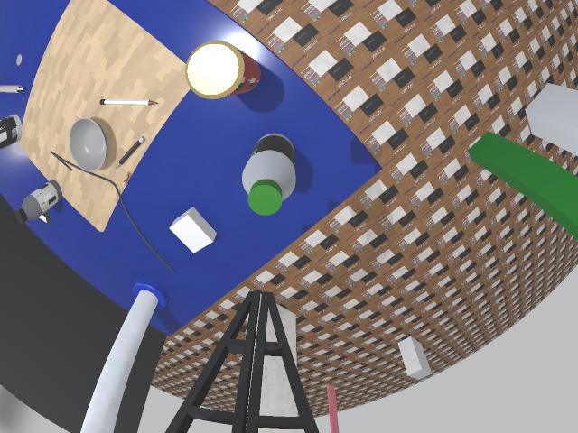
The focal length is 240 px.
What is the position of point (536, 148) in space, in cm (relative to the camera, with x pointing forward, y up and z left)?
(103.7, 48.3, -175.7)

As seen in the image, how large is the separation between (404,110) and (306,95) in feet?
3.151

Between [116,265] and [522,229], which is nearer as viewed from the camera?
[116,265]

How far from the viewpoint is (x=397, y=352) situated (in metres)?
2.235

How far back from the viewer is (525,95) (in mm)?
870

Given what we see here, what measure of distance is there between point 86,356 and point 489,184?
6.879 ft

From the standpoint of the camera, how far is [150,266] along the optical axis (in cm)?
46.4

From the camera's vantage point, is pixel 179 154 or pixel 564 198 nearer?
pixel 179 154

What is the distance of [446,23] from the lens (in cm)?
75.2

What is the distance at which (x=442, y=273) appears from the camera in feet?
5.227

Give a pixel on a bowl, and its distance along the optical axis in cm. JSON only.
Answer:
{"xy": [88, 143], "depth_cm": 31.6}

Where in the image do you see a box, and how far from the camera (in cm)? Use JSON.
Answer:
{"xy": [193, 230], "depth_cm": 38.0}

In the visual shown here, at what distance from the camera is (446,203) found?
1279mm

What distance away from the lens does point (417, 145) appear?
43.54 inches

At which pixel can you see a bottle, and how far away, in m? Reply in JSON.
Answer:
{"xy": [269, 174], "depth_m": 0.223}

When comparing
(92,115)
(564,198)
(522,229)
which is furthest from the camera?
(522,229)

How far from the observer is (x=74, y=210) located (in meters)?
0.391

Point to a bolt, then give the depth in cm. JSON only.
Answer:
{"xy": [126, 179], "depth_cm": 35.1}

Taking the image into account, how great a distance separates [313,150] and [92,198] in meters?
0.432

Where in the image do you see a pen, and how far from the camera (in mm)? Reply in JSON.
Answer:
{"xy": [131, 151], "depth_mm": 325}

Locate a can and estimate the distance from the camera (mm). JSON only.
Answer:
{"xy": [220, 70], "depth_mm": 170}

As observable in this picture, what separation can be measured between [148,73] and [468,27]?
56.85 inches

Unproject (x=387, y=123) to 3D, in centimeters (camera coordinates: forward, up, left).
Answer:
(105.5, 45.2, -47.8)
